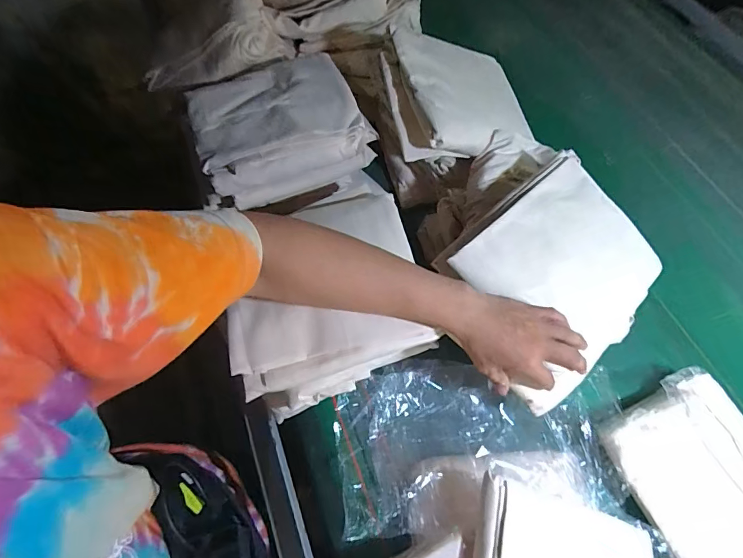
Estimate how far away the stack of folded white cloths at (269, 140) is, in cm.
59.4
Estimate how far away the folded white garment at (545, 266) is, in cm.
52.0
